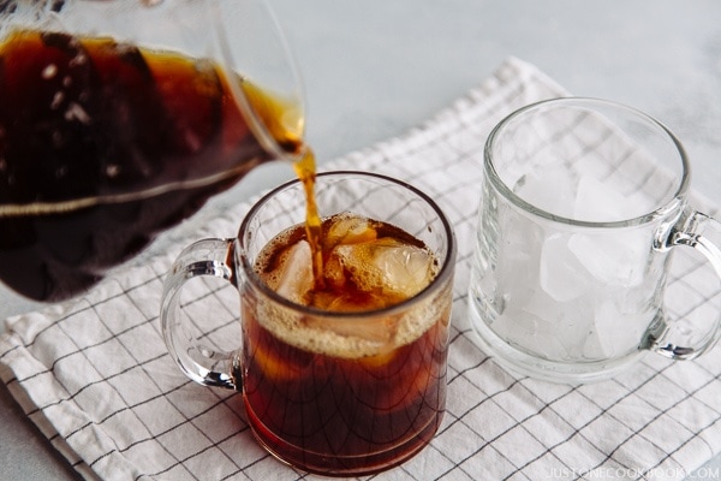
The breadth of the brown coffee at (346, 355) is about 8 centimeters.
Taking its longest dimension, the glass rim at (350, 315) measures about 8 centimeters.
A gripper closing on the coffee foam needs an opening of about 7 centimeters.
The distance from the camera to the ice cube at (388, 266) is 59 centimeters.
The photo places the glass rim at (350, 315) at a depth of 54 centimeters.
